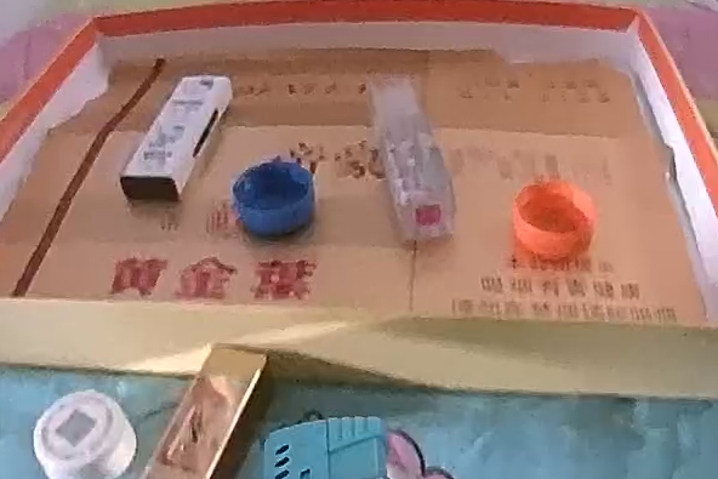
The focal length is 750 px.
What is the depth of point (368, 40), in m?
0.369
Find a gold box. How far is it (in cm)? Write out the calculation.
Location: (199, 455)
Edges: (169, 424), (239, 461)
Size in the image = sqrt((239 - 169)**2 + (461 - 424)**2) = 79 px
True size ~ 2.1 cm
Depth = focal length * true size / size in the image = 750 * 2.1 / 79 = 19.9 cm
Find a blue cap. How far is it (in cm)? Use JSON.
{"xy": [275, 203], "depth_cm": 28.0}
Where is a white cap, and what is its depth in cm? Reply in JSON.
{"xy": [84, 439], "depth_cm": 20.6}
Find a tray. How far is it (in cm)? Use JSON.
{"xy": [336, 346], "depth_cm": 21.2}
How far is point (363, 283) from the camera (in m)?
0.255
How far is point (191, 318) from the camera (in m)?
0.211
